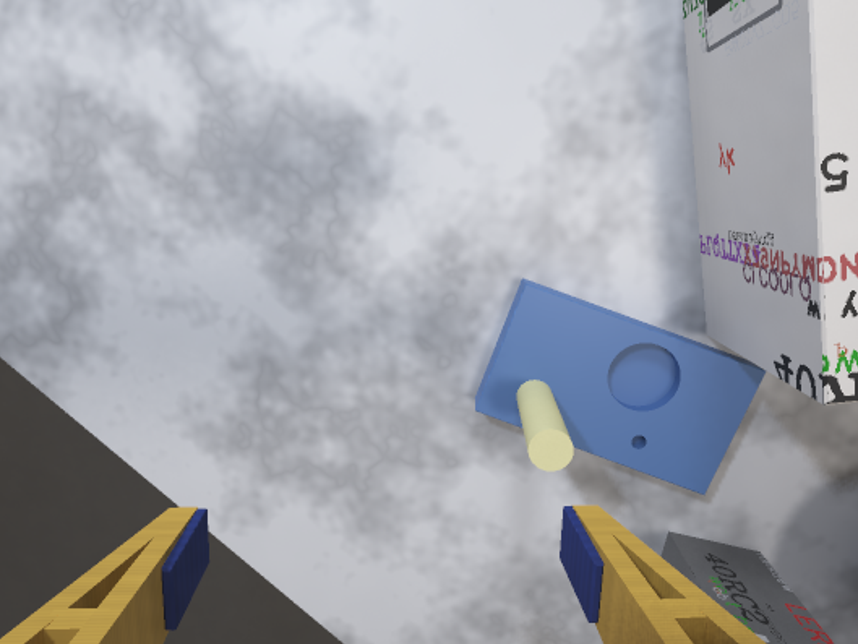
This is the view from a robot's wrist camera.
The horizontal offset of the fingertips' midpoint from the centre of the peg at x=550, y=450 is 5 cm.
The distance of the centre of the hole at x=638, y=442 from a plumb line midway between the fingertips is 10 cm.
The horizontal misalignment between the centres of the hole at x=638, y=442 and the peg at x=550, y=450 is 5 cm.
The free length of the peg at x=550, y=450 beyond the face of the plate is 5 cm.
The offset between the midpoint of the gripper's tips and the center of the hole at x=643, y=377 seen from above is 9 cm.
